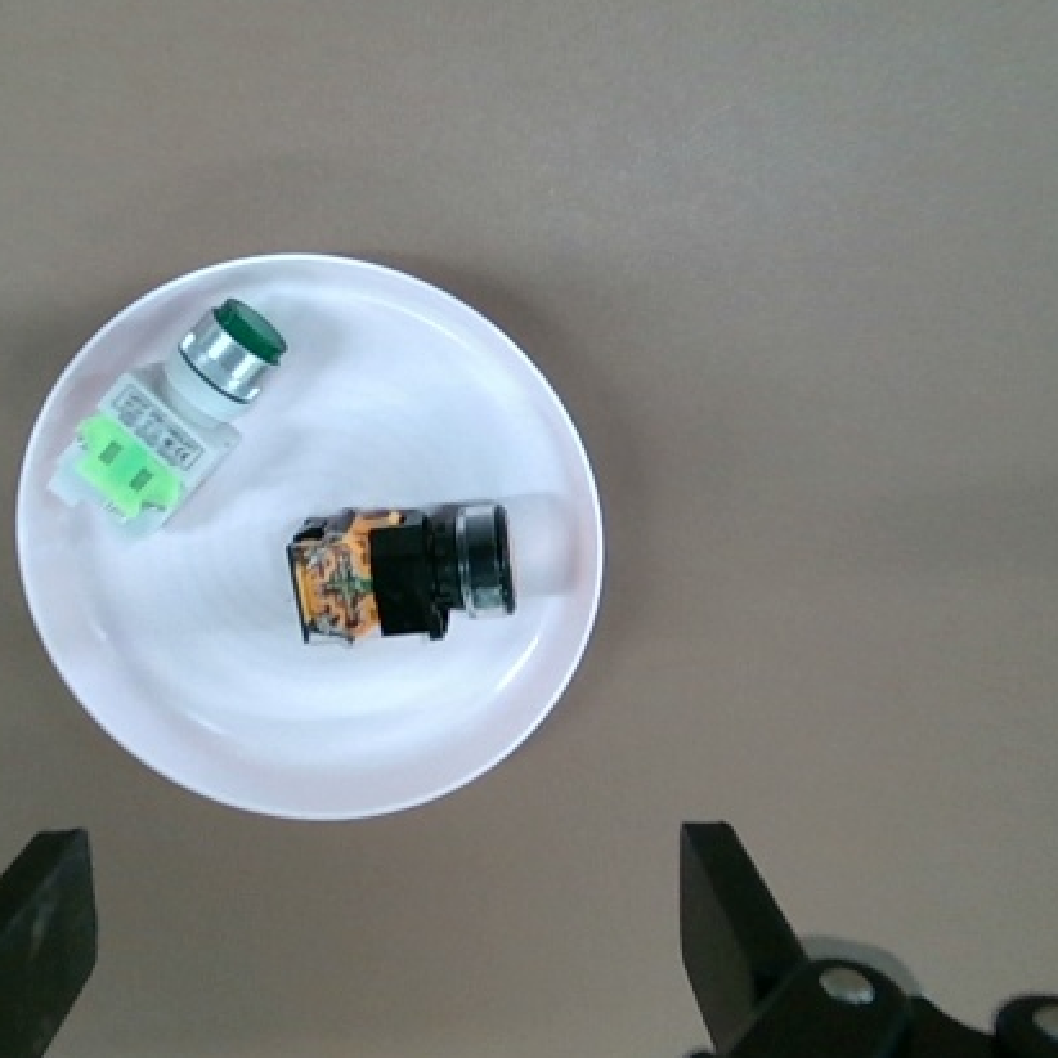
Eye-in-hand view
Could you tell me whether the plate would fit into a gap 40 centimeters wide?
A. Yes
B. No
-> A
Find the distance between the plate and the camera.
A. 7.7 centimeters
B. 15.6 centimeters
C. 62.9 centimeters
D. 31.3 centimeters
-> D
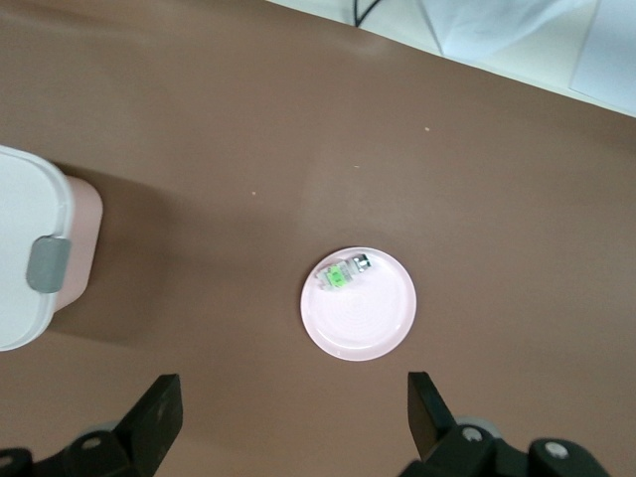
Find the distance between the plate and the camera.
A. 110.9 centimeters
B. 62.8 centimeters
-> B
